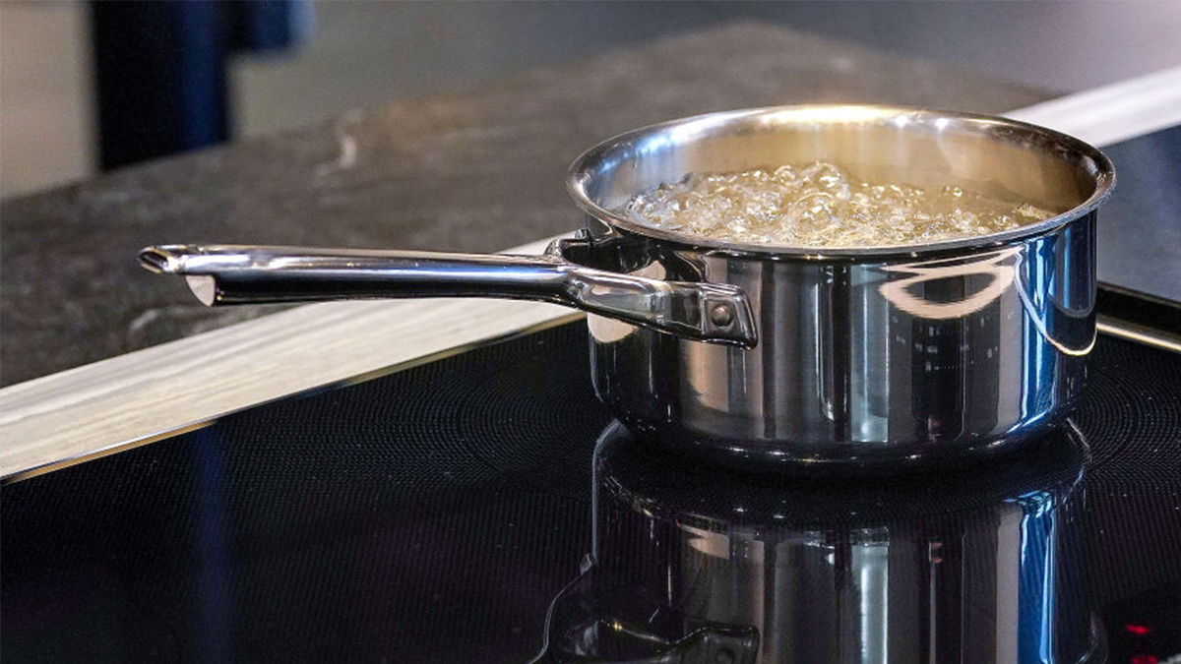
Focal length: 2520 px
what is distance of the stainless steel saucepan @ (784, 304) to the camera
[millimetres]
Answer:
Roughly 772 mm.
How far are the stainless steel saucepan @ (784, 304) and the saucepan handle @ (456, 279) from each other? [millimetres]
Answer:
Roughly 101 mm.
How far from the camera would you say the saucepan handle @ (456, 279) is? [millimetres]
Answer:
Roughly 760 mm.
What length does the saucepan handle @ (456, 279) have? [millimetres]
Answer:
Roughly 184 mm.
